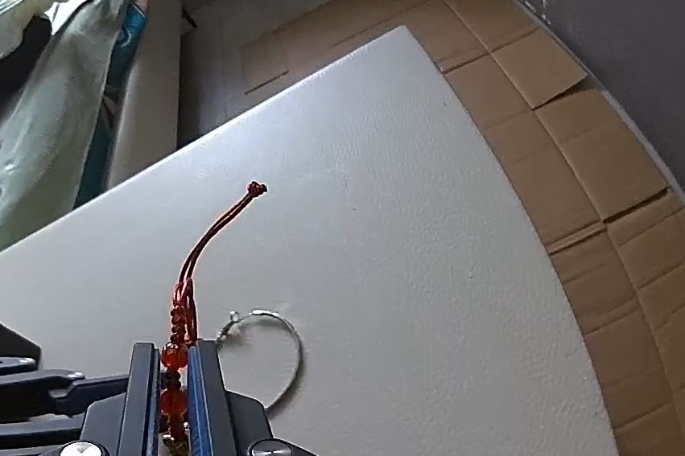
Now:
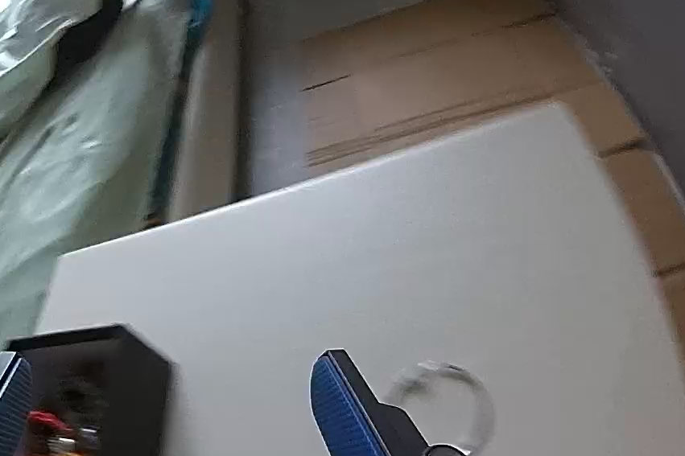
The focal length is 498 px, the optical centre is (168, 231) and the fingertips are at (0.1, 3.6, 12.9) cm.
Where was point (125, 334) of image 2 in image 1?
out of view
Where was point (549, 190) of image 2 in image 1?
[391, 111]
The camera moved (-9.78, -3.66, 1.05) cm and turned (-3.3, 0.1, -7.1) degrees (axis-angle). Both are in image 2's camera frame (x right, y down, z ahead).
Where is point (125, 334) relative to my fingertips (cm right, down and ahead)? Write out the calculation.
Match in image 1: out of view, so can't triangulate
Depth by eye ≈ 27.7 cm
Right of the camera ≈ -2.4 cm
Down from the camera ≈ 5.9 cm
Offset = (right, down, depth) − fingertips = (-2.4, 5.9, 27.7) − (0.1, 3.6, 12.9) = (-2.5, 2.3, 14.8) cm
Between the fingers? no
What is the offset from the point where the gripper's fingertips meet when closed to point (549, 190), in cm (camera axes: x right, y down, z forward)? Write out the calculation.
Match in image 1: (391, 111)
Lens distortion: too large to triangulate
Depth by eye ≈ 22.4 cm
Right of the camera ≈ 22.0 cm
Down from the camera ≈ -2.4 cm
Offset = (right, down, depth) − fingertips = (22.0, -2.4, 22.4) − (0.1, 3.6, 12.9) = (21.9, -6.0, 9.5) cm
Between the fingers? no
